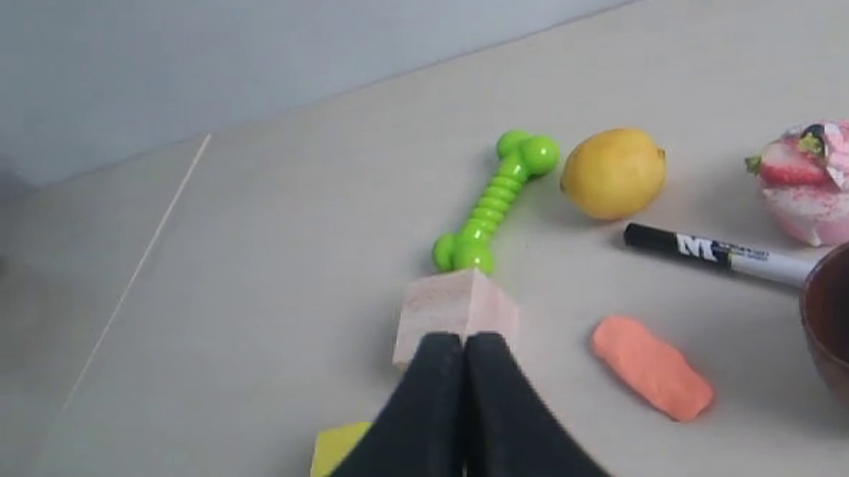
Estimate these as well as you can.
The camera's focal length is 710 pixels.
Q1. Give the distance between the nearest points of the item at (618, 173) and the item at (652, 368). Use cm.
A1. 6.7

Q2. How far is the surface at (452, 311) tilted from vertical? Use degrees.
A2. 89

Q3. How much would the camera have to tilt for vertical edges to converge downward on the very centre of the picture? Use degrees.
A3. 51

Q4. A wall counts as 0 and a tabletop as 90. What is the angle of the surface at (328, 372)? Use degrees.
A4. 90

